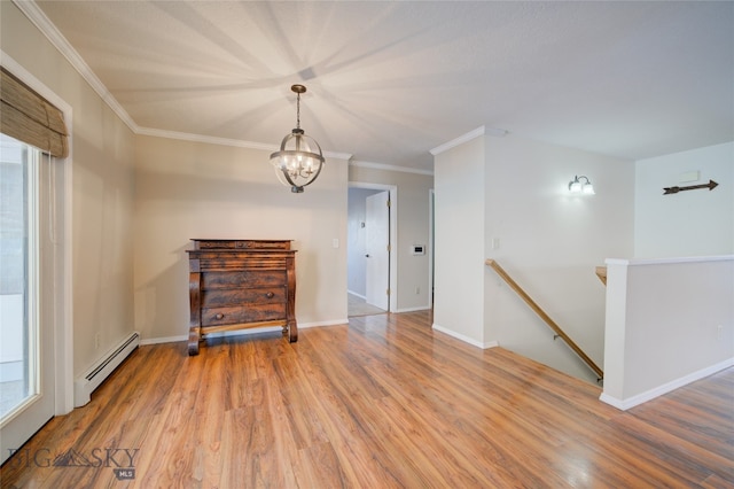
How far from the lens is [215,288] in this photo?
306 cm

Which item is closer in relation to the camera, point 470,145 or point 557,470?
point 557,470

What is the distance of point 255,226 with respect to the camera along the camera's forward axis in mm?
3699

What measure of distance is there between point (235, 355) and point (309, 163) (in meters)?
2.09

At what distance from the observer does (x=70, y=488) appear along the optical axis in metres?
1.35

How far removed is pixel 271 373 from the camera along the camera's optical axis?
2.56 metres

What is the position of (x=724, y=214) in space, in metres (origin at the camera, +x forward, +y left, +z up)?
(3.66, -4.48, 0.38)

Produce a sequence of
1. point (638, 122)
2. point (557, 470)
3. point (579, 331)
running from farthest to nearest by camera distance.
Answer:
point (579, 331) > point (638, 122) > point (557, 470)

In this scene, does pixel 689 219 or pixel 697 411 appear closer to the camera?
pixel 697 411

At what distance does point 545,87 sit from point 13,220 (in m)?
3.70

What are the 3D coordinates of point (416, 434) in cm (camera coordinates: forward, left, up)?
(176, -30, -114)

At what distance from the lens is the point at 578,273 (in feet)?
12.9

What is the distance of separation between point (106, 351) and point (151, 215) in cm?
149

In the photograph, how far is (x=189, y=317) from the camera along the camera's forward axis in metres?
3.23

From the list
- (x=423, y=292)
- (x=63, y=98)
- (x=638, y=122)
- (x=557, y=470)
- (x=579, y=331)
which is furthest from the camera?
(x=423, y=292)

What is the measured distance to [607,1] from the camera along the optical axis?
1.53 meters

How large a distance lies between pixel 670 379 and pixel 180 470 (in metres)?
3.50

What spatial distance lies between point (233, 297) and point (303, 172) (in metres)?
1.66

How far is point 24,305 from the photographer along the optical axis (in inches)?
68.1

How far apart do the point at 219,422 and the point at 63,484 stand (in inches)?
27.0

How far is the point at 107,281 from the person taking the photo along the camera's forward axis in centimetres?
255

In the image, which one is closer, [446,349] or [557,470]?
[557,470]

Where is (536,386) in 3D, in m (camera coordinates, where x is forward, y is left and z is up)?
(2.36, -1.37, -1.15)
